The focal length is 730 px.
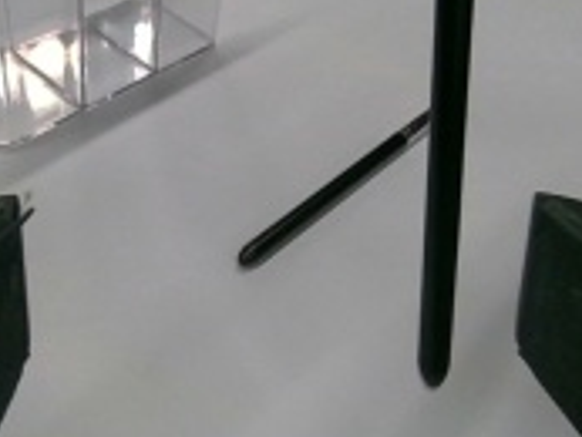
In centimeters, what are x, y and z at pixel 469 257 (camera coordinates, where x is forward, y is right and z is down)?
(28.9, 6.7, 1.5)

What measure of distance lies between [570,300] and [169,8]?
10.01 inches

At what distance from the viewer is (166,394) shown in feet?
0.744

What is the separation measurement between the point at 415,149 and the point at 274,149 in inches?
2.50

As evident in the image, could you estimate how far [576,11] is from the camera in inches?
17.03

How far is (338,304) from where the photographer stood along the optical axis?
0.861 ft

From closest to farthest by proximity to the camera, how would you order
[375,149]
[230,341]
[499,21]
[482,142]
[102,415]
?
[102,415] → [230,341] → [375,149] → [482,142] → [499,21]

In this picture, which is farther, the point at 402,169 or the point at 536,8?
the point at 536,8

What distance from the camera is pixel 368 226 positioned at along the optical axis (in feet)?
0.953

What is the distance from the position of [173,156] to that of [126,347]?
3.69 inches

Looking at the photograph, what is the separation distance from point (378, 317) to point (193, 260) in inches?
2.69

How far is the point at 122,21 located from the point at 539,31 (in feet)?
0.774

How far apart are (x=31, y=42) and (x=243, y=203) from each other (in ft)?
0.332

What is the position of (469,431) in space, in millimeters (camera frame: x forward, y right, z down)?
(238, 54, 67)

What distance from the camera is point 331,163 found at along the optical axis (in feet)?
1.023

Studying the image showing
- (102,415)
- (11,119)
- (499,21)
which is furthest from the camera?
(499,21)

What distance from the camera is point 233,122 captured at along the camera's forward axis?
12.59 inches

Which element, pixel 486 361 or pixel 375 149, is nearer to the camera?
pixel 486 361

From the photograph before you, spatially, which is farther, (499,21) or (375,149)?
(499,21)

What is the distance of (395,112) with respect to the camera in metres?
0.343

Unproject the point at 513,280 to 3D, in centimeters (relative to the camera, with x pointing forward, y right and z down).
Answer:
(28.4, 8.1, 2.3)

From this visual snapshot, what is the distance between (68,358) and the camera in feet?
0.749

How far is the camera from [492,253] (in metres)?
0.292
